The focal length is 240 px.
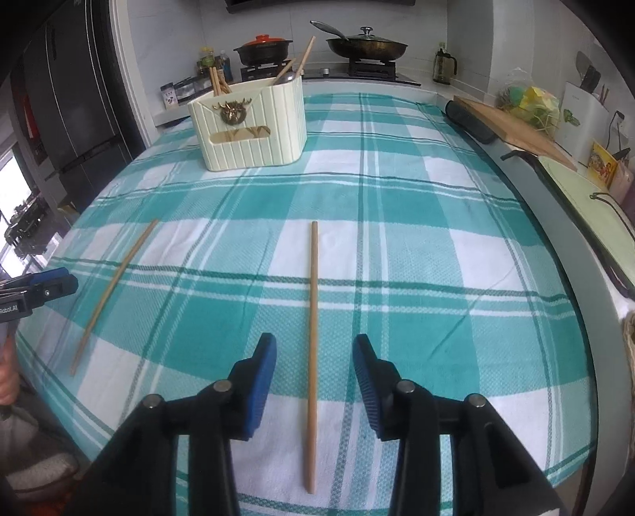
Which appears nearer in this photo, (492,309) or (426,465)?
(426,465)

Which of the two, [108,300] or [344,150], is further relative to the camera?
[344,150]

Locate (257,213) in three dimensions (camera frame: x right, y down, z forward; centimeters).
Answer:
(-6.2, -6.8, 26.4)

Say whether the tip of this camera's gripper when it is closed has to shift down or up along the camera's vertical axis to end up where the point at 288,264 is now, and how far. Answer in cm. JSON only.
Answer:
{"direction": "up", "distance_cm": 4.5}

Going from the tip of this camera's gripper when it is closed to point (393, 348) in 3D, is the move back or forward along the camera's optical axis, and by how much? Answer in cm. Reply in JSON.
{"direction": "forward", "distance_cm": 3.3}

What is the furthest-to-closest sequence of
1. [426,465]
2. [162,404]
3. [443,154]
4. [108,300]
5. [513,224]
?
[443,154]
[513,224]
[108,300]
[162,404]
[426,465]

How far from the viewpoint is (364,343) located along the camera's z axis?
4.36 inches

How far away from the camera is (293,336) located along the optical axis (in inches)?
6.87

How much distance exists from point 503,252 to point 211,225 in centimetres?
33.0

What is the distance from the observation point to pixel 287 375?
6.14 inches

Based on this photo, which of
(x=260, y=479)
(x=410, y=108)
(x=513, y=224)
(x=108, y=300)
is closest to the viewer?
(x=260, y=479)

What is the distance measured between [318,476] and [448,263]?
0.204 meters

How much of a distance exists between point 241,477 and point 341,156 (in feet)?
1.287

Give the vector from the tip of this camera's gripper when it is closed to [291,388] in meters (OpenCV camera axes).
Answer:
(-0.015, 0.039, 0.021)

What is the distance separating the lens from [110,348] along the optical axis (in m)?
0.168

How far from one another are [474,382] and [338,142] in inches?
15.40

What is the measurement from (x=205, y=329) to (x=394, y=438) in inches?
6.38

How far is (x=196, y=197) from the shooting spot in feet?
0.994

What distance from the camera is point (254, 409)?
0.074 metres

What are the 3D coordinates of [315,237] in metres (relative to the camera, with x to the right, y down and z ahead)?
(0.002, -0.035, 0.232)

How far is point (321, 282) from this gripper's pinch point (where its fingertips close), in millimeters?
79

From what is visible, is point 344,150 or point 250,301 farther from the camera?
point 344,150

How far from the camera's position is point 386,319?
0.177 m

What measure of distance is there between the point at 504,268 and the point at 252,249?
0.845 feet

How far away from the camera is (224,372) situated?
0.158m

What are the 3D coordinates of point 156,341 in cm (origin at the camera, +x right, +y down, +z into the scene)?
(-13.6, 5.8, 17.4)

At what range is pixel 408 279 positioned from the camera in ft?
0.646
